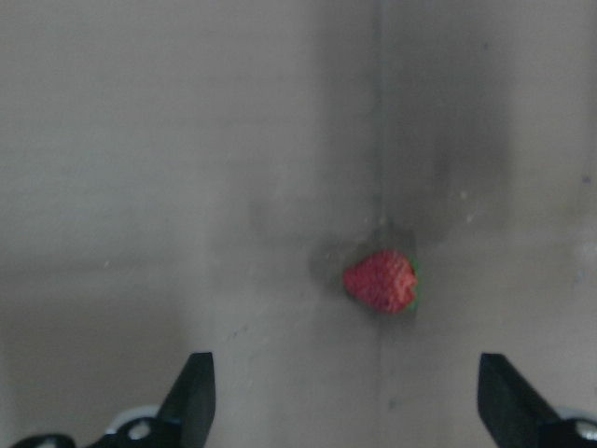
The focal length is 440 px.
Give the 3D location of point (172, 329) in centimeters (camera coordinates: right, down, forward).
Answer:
(-6.6, 5.2, 21.4)

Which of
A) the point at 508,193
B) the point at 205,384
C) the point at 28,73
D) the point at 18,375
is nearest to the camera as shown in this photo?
the point at 205,384

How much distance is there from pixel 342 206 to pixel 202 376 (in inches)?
4.77

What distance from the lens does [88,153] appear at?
189 millimetres

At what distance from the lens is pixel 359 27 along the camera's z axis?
208 millimetres

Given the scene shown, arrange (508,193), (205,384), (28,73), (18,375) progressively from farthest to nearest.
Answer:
(508,193), (18,375), (28,73), (205,384)

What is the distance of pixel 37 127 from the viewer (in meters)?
0.183

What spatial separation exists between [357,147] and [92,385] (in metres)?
0.174

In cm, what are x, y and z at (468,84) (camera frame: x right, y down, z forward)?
(8.5, -7.3, 22.7)

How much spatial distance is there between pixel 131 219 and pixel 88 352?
6.7cm

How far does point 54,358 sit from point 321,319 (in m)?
0.130

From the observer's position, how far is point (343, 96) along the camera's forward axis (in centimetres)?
21.2

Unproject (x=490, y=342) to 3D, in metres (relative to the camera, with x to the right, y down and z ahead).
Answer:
(0.111, 0.072, 0.263)

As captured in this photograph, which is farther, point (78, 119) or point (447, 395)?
point (447, 395)

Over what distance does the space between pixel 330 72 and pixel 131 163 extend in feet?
0.334

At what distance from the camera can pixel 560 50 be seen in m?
0.237

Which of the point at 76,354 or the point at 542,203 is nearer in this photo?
the point at 76,354

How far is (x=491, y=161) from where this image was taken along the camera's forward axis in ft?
0.785

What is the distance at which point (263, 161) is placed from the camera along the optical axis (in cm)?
20.9

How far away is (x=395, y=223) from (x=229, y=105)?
4.10 inches

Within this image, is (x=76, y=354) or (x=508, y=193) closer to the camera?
(x=76, y=354)

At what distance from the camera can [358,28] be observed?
0.681ft

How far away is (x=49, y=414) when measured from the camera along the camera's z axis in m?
0.207
